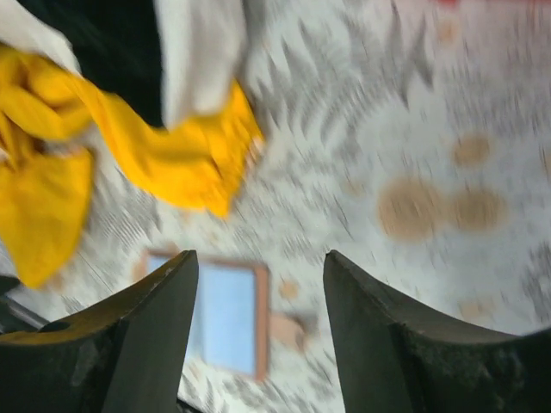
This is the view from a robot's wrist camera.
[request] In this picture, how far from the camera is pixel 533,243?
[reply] 23.3 cm
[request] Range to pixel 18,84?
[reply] 42.3 cm
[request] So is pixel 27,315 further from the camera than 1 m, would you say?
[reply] no
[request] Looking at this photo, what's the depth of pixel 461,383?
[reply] 5.2 cm
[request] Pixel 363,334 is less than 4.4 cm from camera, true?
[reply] no
